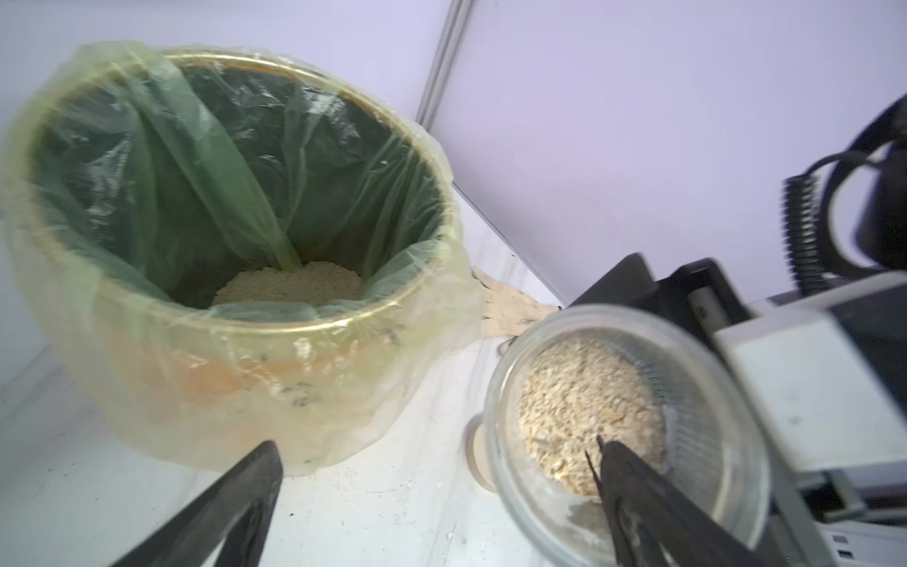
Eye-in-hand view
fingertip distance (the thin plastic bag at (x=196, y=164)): 27.6 centimeters
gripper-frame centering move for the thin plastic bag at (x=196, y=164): left 19.1 centimeters, up 5.2 centimeters
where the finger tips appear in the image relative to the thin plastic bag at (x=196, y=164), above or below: below
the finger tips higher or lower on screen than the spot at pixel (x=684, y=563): higher
